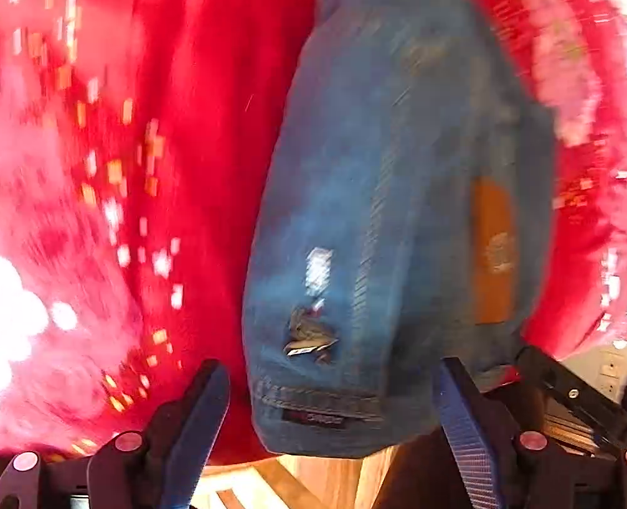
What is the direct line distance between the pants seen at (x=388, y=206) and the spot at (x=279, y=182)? around 0.052 meters
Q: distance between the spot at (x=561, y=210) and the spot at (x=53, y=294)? around 0.423 meters
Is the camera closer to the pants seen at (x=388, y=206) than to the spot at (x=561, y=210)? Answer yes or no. yes
